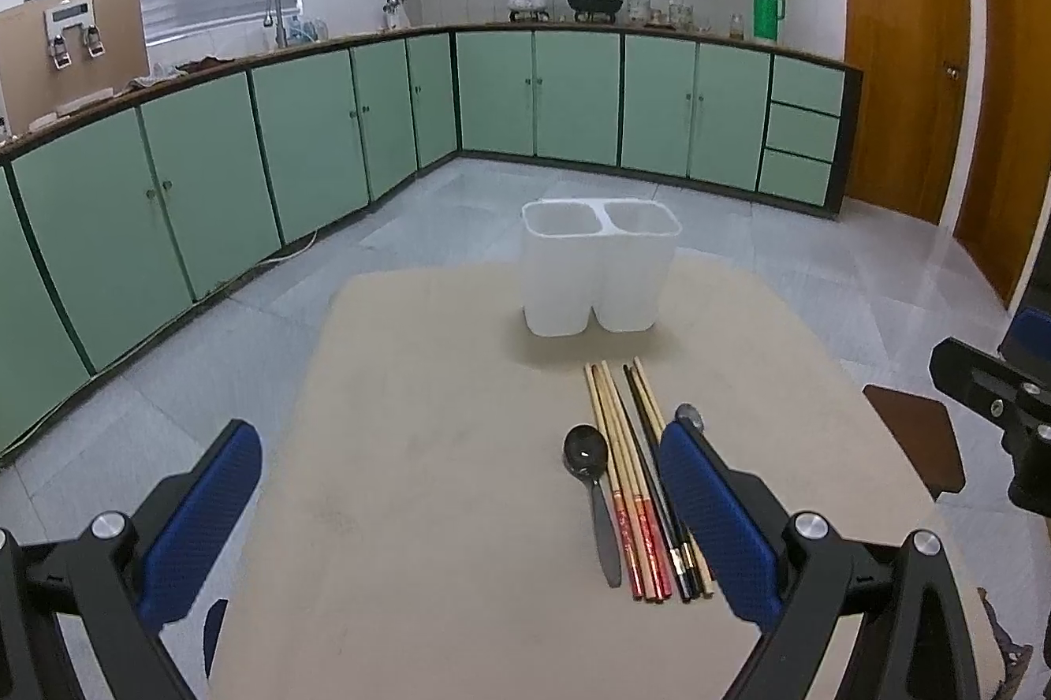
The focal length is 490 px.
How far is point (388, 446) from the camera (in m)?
0.379
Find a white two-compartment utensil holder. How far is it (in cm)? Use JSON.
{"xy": [591, 254], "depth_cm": 42.7}
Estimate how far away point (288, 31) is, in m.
2.019
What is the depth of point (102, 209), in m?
1.075
